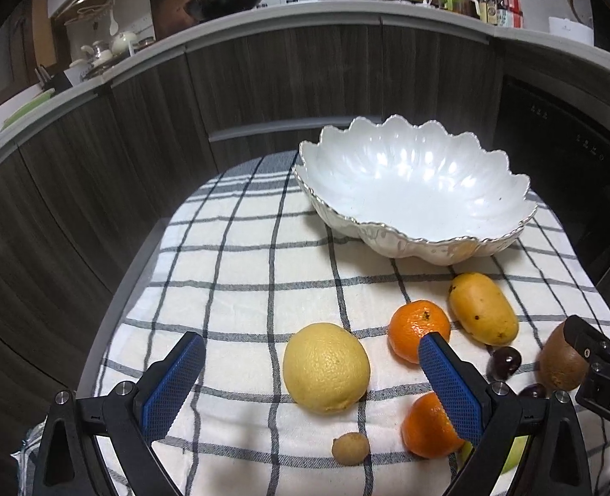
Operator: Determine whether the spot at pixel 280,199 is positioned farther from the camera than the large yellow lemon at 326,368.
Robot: Yes
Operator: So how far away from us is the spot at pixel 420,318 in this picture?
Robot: Depth: 15.7 centimeters.
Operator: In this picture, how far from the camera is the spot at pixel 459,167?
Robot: Its depth is about 31.2 centimeters.
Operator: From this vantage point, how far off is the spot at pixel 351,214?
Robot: Its depth is about 28.5 centimeters.
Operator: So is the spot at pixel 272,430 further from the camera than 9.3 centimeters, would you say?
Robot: Yes
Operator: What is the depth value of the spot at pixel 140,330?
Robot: 21.0 centimeters, roughly.
